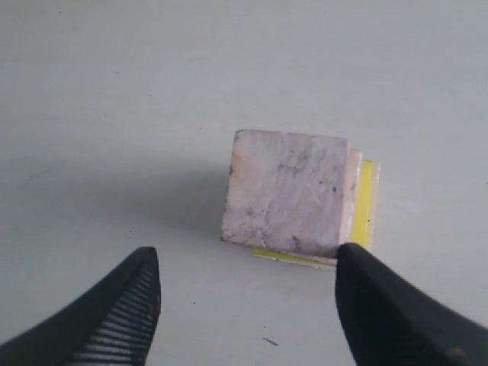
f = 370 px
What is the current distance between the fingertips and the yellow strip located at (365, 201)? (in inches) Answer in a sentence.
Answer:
The distance from the fingertips to the yellow strip located at (365, 201) is 4.3 in.
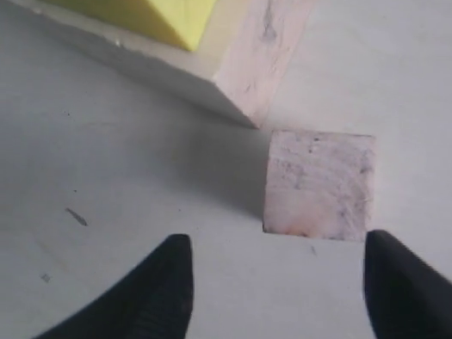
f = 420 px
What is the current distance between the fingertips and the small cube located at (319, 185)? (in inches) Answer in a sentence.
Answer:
The distance from the fingertips to the small cube located at (319, 185) is 1.7 in.
